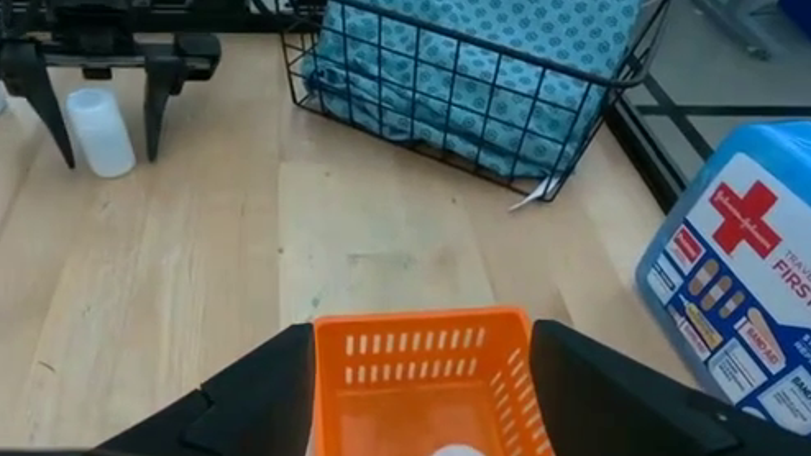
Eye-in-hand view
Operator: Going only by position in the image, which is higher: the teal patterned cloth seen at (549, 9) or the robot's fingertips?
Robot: The teal patterned cloth seen at (549, 9).
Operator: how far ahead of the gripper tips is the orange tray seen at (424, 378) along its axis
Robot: 16cm.
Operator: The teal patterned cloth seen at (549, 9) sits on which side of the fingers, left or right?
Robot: Right.
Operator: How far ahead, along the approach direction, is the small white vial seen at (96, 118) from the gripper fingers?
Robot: 29cm.
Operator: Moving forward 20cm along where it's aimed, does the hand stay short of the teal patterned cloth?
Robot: Yes.
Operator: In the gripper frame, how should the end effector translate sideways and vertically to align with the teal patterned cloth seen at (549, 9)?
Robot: Right 14cm, up 9cm.
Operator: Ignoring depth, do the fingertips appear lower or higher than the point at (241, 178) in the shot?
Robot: Lower.
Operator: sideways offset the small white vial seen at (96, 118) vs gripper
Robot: Left 20cm.
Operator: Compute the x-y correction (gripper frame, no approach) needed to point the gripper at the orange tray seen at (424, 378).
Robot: Right 2cm, down 12cm.
